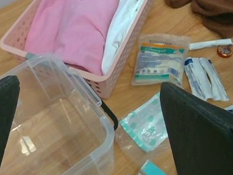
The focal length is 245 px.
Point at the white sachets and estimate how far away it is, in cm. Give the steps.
Pixel: (204, 77)
Opposite edges: (190, 86), (218, 75)
Apparent size = sqrt((218 - 190)^2 + (86 - 75)^2) = 30 px
Real size ≈ 5.4 cm
Depth = focal length * real size / apparent size = 245 * 5.4 / 30 = 44.1 cm
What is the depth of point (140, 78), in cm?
41.7
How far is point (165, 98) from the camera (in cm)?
13.7
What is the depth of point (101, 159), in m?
0.274
